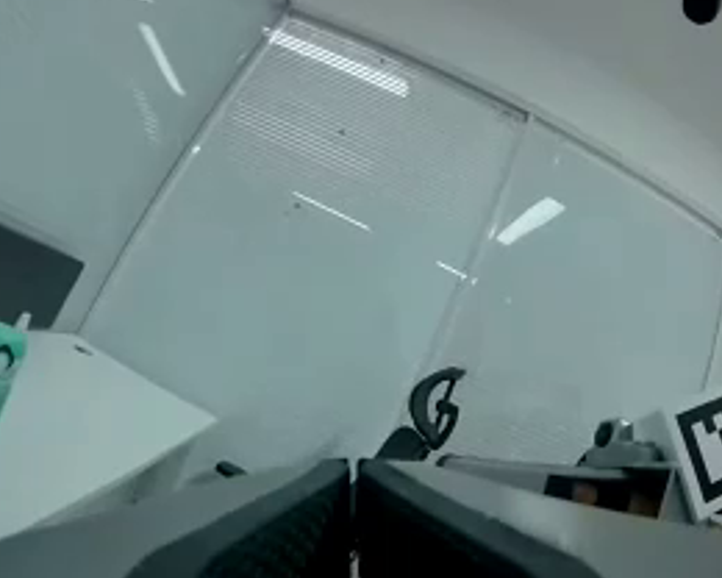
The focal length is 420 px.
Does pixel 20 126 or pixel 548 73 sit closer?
pixel 20 126

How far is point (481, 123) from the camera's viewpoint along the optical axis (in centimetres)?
164.4

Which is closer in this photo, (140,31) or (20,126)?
(20,126)

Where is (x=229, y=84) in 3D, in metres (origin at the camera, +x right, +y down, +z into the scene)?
(-0.544, -0.839, 1.567)

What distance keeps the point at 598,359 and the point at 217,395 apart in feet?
4.693

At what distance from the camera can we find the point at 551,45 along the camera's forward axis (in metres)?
1.716

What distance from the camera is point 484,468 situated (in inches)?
8.30

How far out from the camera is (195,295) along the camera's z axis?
142.6cm

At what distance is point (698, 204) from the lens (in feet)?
5.508

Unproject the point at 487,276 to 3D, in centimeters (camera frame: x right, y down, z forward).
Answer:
(47.2, -4.4, 153.6)

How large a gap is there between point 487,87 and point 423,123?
35.5cm

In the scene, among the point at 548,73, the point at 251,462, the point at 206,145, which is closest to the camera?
the point at 251,462

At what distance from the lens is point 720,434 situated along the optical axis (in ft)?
0.634

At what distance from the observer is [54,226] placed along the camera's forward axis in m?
1.015

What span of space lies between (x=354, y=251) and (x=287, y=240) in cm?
24.4

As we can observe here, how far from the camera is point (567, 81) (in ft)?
5.584

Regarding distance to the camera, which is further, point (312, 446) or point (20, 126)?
point (312, 446)

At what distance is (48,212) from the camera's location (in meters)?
0.970

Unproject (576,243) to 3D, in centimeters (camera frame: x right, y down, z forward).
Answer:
(87.4, -17.8, 159.5)

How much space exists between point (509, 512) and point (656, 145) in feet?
7.393

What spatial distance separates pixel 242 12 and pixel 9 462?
5.191ft

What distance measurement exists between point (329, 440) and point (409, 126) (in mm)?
1231

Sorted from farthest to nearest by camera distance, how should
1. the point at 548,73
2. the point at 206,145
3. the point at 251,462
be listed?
the point at 548,73, the point at 206,145, the point at 251,462
